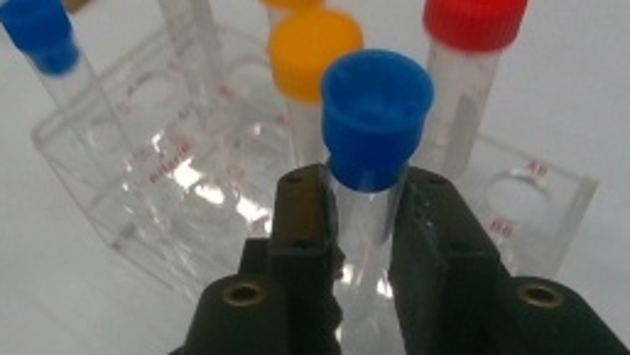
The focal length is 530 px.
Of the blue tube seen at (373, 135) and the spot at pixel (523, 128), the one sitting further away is the spot at pixel (523, 128).
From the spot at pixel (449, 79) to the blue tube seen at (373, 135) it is 0.07 m.
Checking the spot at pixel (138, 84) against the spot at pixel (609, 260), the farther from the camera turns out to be the spot at pixel (609, 260).
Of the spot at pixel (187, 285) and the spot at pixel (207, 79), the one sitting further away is the spot at pixel (187, 285).
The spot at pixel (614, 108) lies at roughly 0.26 m from the camera.
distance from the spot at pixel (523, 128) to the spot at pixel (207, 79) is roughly 0.15 m
